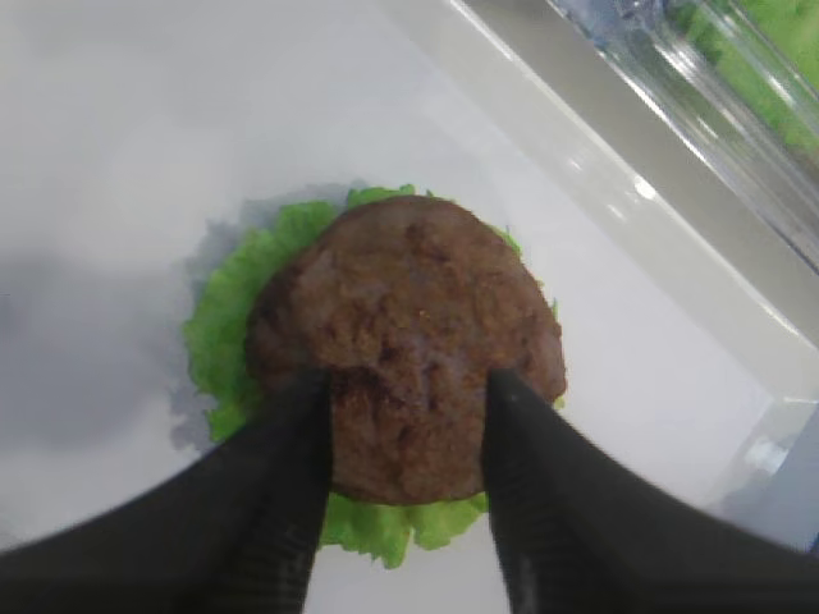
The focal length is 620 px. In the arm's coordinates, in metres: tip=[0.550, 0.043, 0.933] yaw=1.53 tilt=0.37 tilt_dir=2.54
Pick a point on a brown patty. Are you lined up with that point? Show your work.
Brown patty: pixel (411, 301)
Spot straight below the gripper: (370, 364)
Offset right in the picture ≈ 0.012 m
Offset up in the picture ≈ 0.018 m
Picture right, in the arm's axes = (cos(yaw), sin(yaw)) = (cos(1.53), sin(1.53)) = (0.041, 0.999)
Picture up, in the arm's axes = (-sin(yaw), cos(yaw)) = (-0.999, 0.041)
Move = offset right * picture right + offset up * picture up = 0.012 * (0.041, 0.999) + 0.018 * (-0.999, 0.041) = (-0.017, 0.013) m
Goal = tip + move = (0.550, 0.043) + (-0.017, 0.013) = (0.533, 0.056) m
Length of the move = sqrt((-0.017)^2 + 0.013^2) = 0.021 m
Lined up (within 0.02 m)? 0.021 >= 0.02, so no
